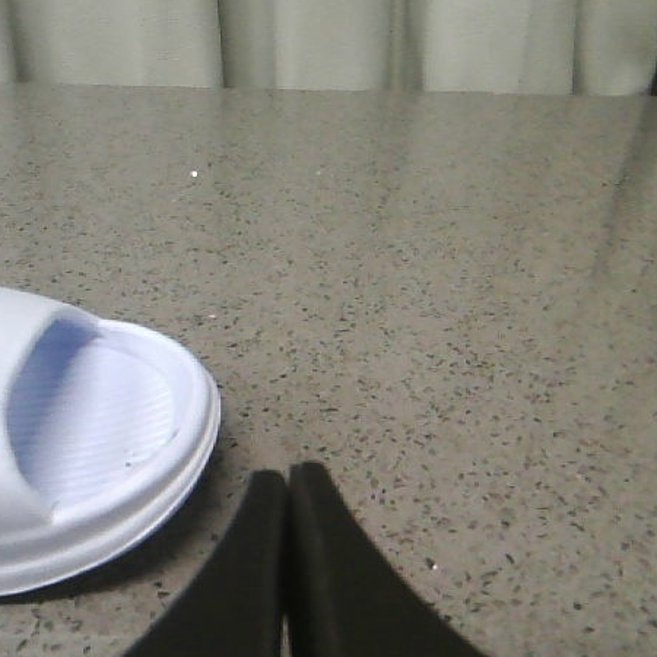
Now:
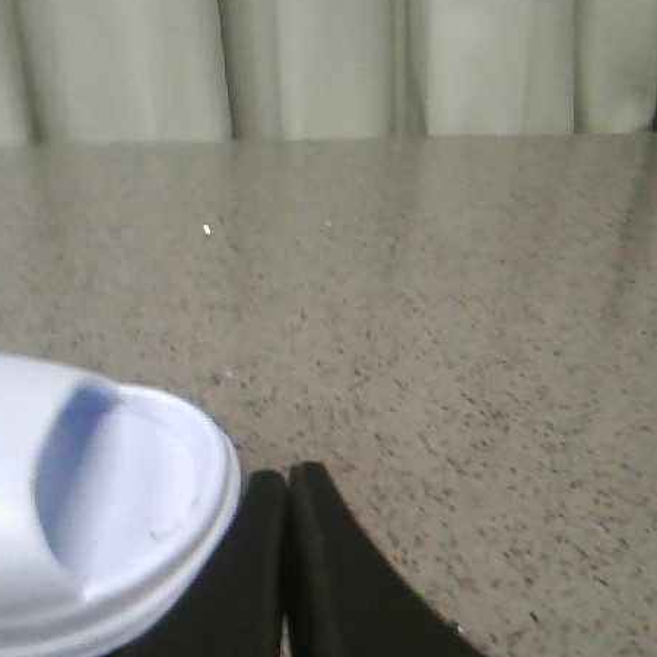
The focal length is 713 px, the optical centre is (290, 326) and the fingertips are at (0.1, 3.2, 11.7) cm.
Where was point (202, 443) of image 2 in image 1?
[183, 379]
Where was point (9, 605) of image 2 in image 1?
out of view
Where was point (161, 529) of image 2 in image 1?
[137, 458]
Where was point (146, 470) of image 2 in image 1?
[124, 403]
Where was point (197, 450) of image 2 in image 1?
[178, 386]
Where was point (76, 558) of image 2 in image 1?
[47, 483]
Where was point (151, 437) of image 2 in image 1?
[130, 371]
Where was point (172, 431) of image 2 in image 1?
[152, 367]
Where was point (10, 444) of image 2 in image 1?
out of view
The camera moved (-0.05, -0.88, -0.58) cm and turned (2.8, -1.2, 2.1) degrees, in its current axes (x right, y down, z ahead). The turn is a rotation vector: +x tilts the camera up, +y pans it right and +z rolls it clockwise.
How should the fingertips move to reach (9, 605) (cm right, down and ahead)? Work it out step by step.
In image 1: out of view, so can't triangulate
Depth by eye ≈ 16.2 cm
Right of the camera = (x - centre x) × depth / focal length = (9 - 290) × 16.2 / 713 = -6.4 cm
Down from the camera = (y - centre y) × depth / focal length = (605 - 326) × 16.2 / 713 = 6.3 cm
Offset = (right, down, depth) - fingertips = (-6.4, 6.3, 16.2) - (0.1, 3.2, 11.7) = (-6.5, 3.1, 4.5) cm
Would closing now pinch that exact spot? no
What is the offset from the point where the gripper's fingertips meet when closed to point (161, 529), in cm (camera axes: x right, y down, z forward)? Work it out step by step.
In image 1: (137, 458)
Lens distortion: small
Corrected for the turn = (137, 458) rotated by (-2.8, 1.2, -2.1) degrees = (157, 499)
Parallax in y = 499 - 529 = -30 px
Pixels from centre = 499 - 326 = 173 px
Depth = (focal length × move down - pixels from centre × move ahead) / parallax = (713 × (-0.88) - 173 × (-0.58)) / (-30) = (-627.44 - (-100.34)) / (-30) = -527.1 / (-30) = 17.6 cm
Right of the camera = (x - centre x) × depth / focal length = (161 - 290) × 17.6 / 713 = -3.2 cm
Down from the camera = (y - centre y) × depth / focal length = (529 - 326) × 17.6 / 713 = 5.0 cm
Offset = (right, down, depth) - fingertips = (-3.2, 5.0, 17.6) - (0.1, 3.2, 11.7) = (-3.3, 1.8, 5.9) cm
Would closing now pinch that exact spot? no
